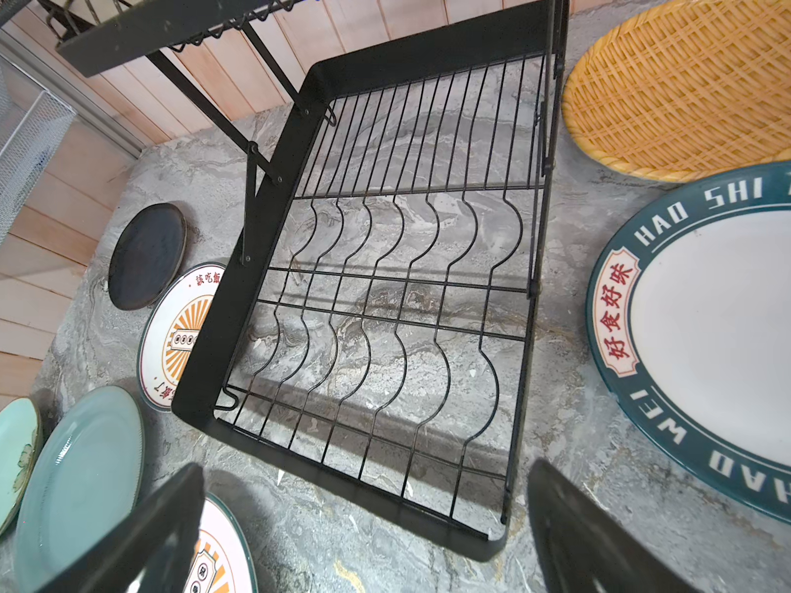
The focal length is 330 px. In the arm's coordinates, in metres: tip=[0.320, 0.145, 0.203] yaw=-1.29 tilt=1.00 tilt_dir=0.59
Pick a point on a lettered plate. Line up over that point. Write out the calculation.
Lettered plate: at (725, 314)
Where the gripper would land: (468, 471)
Offset right in the image ≈ 0.178 m
Offset up in the image ≈ 0.086 m
Image right, in the arm's axes = (cos(yaw), sin(yaw)) = (cos(-1.29), sin(-1.29)) = (0.277, -0.961)
Image up, in the arm's axes = (-sin(yaw), cos(yaw)) = (0.961, 0.277)
Move = offset right * image right + offset up * image up = 0.178 * (0.277, -0.961) + 0.086 * (0.961, 0.277) = (0.132, -0.147) m
Goal = tip + move = (0.320, 0.145) + (0.132, -0.147) = (0.452, -0.002) m
Length of the move = sqrt(0.132^2 + (-0.147)^2) = 0.198 m
Already lined up (within 0.02 m)? 0.198 >= 0.02, so no
